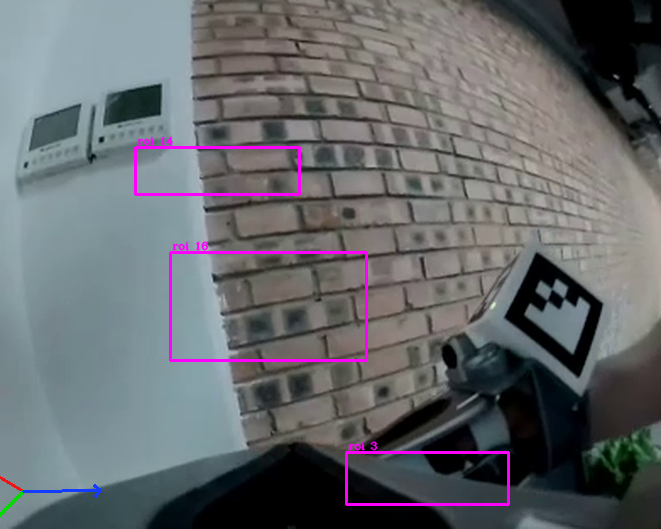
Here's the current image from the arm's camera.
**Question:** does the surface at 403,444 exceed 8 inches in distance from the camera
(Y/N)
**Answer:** N.

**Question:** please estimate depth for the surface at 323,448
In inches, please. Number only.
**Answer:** 3.3

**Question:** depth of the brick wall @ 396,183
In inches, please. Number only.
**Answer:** 22.3

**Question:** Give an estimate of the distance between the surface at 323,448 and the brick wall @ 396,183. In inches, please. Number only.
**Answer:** 22.1

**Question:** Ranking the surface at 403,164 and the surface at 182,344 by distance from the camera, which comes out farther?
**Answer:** surface at 403,164

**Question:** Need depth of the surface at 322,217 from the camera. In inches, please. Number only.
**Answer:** 19.3

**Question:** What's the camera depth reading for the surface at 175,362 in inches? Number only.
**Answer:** 8.2

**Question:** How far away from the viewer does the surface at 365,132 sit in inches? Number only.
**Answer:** 22.0

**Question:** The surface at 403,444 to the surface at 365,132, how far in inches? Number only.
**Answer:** 23.2

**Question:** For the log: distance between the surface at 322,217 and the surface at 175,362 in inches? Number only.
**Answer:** 14.3

